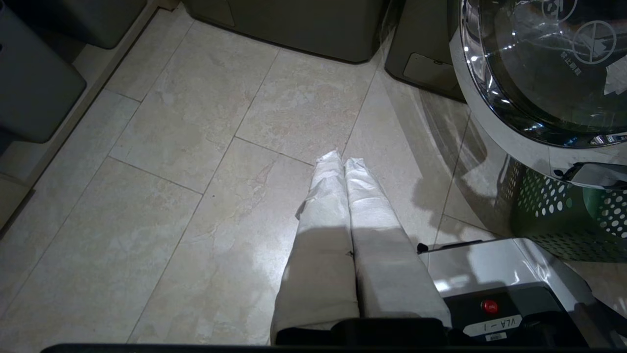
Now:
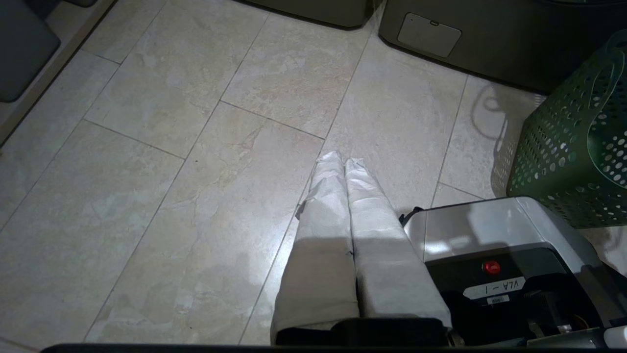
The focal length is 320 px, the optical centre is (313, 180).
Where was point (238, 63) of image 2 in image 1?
[251, 98]
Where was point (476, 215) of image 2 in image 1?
[475, 255]
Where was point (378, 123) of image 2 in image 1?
[385, 157]
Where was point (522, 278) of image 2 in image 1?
[519, 316]
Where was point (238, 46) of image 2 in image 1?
[251, 82]
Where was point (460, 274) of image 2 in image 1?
[460, 313]
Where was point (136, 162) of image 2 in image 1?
[157, 197]
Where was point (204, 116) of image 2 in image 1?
[220, 152]
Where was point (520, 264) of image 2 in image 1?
[517, 303]
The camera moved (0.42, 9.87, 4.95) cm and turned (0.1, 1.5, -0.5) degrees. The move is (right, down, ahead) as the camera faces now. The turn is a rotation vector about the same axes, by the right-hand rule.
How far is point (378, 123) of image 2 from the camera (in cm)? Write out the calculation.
Same point in image 1: (385, 157)
Lens distortion: small
With the camera's turn undone = (385, 157) rotated by (-0.1, -1.5, 0.5) degrees = (376, 158)
Disparity in y = 158 − 123 = 35 px
Pixels from centre = 158 − 180 = -22 px
Depth = (focal length × move down − pixels from centre × move ahead) ÷ disparity = (320 × 9.87 − (-22) × 4.95) ÷ 35 = (3158.4 − (-108.9)) ÷ 35 = 3267.3 ÷ 35 = 93.4 cm
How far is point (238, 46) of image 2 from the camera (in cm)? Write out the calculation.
Same point in image 1: (251, 82)
Lens distortion: small
With the camera's turn undone = (251, 82) rotated by (-0.1, -1.5, 0.5) degrees = (243, 82)
Disparity in y = 82 − 46 = 36 px
Pixels from centre = 82 − 180 = -98 px
Depth = (focal length × move down − pixels from centre × move ahead) ÷ disparity = (320 × 9.87 − (-98) × 4.95) ÷ 36 = (3158.4 − (-485.1)) ÷ 36 = 3643.5 ÷ 36 = 101.2 cm
